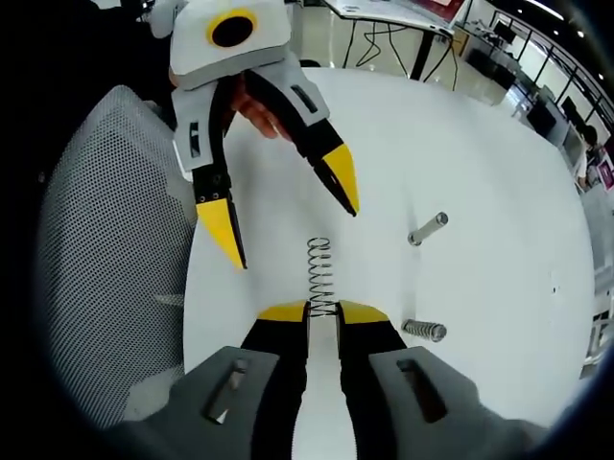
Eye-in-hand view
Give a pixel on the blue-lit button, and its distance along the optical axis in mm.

not in this picture

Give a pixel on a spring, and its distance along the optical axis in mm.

422,331, 134 mm

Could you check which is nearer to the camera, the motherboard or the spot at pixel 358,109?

no motherboard in view

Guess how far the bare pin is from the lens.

171 mm

